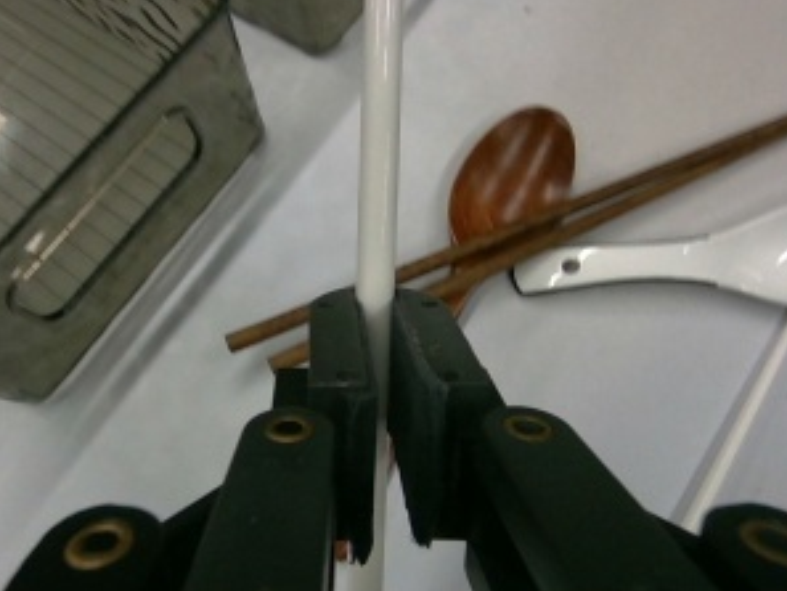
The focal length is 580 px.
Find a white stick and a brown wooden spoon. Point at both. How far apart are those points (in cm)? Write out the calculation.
White stick: pixel (377, 223), depth ≈ 8.2 cm
Brown wooden spoon: pixel (518, 165), depth ≈ 21.5 cm
Difference in the image plane ≈ 7.6 cm
Depth difference = 21.5 - 8.2 = 13.3 cm
Straight-line distance = √(difference in the image plane² + depth difference²) = √(7.6² + 13.3²) = 15.3 cm
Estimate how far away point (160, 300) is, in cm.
23.3
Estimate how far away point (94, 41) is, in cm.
27.1
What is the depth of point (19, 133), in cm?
26.0
